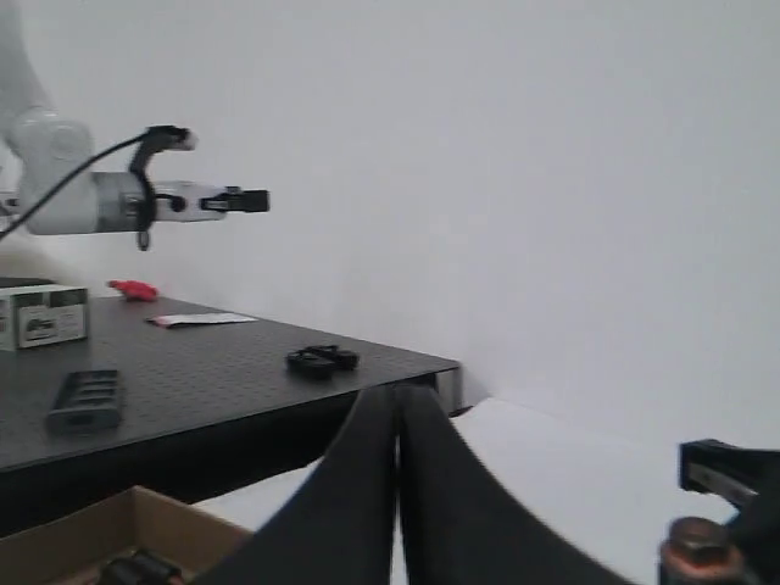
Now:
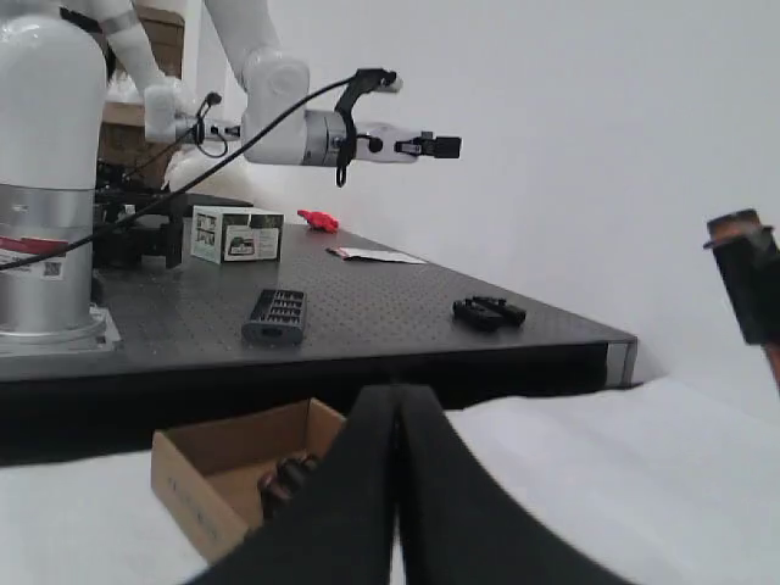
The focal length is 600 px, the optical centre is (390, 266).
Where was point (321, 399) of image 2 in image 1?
[145, 486]
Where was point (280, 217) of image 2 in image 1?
[84, 291]
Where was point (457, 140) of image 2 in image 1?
[264, 193]
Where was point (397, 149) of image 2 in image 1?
[203, 206]
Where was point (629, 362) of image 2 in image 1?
[457, 389]
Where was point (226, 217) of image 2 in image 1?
[17, 298]
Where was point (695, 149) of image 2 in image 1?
[483, 187]
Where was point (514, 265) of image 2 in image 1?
[343, 310]
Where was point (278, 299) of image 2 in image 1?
[88, 381]
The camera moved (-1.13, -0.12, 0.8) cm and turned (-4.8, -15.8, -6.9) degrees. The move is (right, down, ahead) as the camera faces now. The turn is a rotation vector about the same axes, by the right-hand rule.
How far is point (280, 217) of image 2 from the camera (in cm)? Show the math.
In image 1: (84, 291)
Lens distortion: small
With the camera's turn undone = (84, 291) rotated by (4.8, 15.8, 6.9) degrees = (272, 216)
Disparity in x = 272 - 280 = -8 px, too small to triangulate
Estimated depth ≈ 116.3 cm
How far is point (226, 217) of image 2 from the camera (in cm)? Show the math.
In image 1: (17, 298)
Lens distortion: small
With the camera's turn undone = (17, 298) rotated by (4.8, 15.8, 6.9) degrees = (218, 216)
Disparity in x = 218 - 226 = -8 px, too small to triangulate
Estimated depth ≈ 106.4 cm
